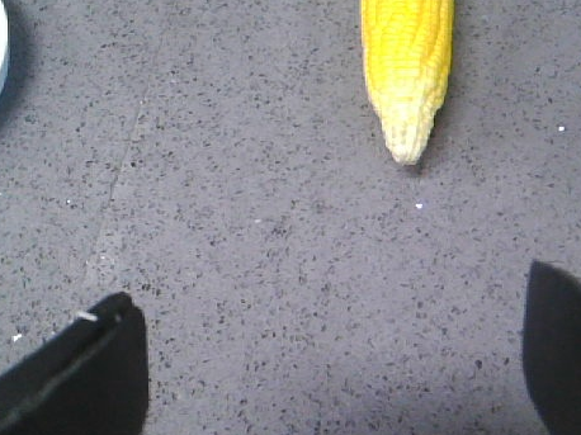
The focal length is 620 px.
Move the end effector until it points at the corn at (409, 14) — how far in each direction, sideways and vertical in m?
right 0.035, up 0.032
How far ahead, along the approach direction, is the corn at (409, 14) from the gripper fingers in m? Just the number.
0.212
